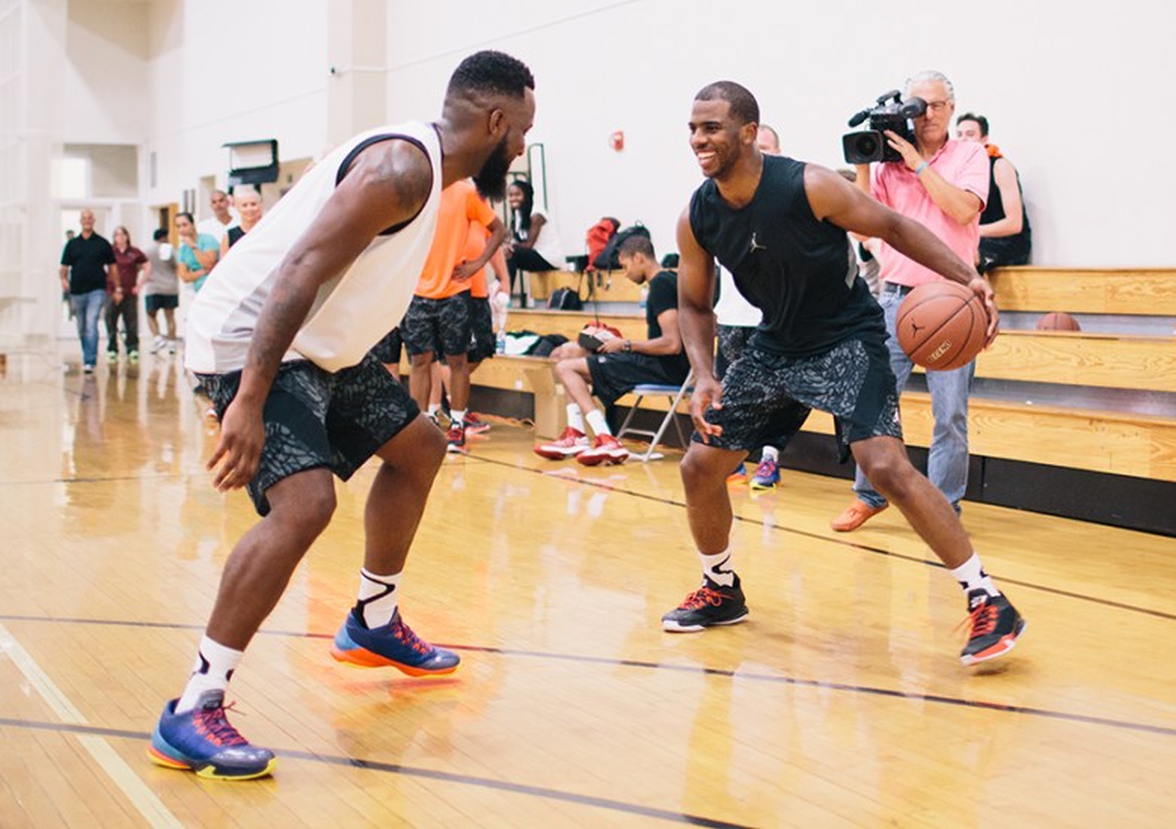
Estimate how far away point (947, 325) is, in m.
4.109
